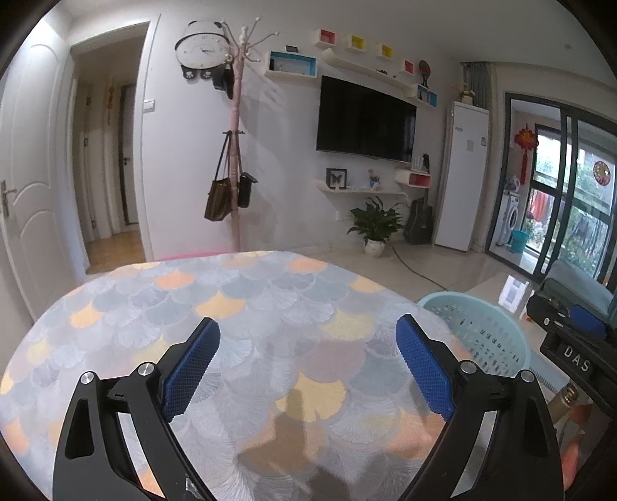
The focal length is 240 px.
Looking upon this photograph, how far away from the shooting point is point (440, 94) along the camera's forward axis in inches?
76.02

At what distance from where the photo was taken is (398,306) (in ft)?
0.895

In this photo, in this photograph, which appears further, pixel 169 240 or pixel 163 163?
pixel 169 240

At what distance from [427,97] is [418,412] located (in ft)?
9.065

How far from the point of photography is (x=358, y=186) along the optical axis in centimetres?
201.3

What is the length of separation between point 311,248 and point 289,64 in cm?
154.5

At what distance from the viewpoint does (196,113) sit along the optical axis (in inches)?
48.77

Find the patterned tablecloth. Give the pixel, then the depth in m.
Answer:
(231, 301), 0.271 m

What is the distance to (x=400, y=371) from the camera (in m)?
0.188

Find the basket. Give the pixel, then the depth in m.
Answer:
(486, 332), 0.409 m

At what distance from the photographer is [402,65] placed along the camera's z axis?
1.608 metres

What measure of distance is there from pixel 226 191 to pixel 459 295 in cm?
126.5

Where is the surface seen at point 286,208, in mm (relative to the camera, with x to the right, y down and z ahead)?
(-170, -368, 1833)

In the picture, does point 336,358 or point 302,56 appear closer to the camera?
point 336,358

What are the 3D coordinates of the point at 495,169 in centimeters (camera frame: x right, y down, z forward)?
(226.5, -104.0, 206.4)

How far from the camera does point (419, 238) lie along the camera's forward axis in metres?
2.494

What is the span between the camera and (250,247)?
1.843m

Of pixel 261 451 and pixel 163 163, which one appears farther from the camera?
pixel 163 163

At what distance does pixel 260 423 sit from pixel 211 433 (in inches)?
1.56
